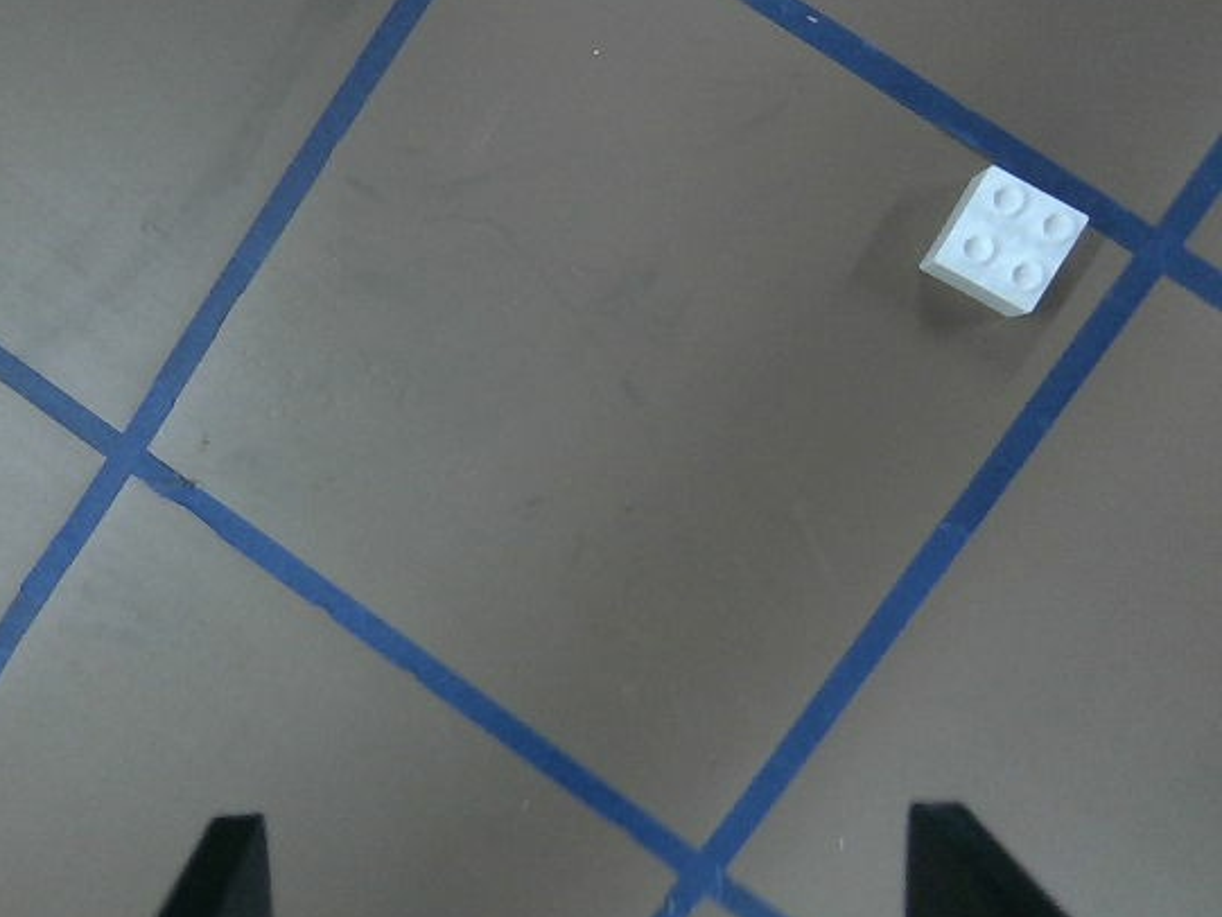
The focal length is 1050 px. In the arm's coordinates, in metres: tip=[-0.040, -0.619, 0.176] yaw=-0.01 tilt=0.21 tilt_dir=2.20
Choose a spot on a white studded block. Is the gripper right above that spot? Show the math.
White studded block: pixel (1008, 236)
Where the gripper would land: (615, 663)
Gap right in the image ≈ 0.118 m
Gap up in the image ≈ 0.127 m
Image right, in the arm's axes = (cos(yaw), sin(yaw)) = (cos(-0.01), sin(-0.01)) = (1.000, -0.010)
Image up, in the arm's axes = (-sin(yaw), cos(yaw)) = (0.010, 1.000)
Move = gap right × image right + gap up × image up = 0.118 × (1.000, -0.010) + 0.127 × (0.010, 1.000) = (0.119, 0.126) m
New position = tip + move = (-0.040, -0.619) + (0.119, 0.126) = (0.079, -0.493) m
Distance to move = √(0.119² + 0.126²) = 0.173 m
Lined up (within 0.02 m)? 0.173 ≥ 0.02, so no
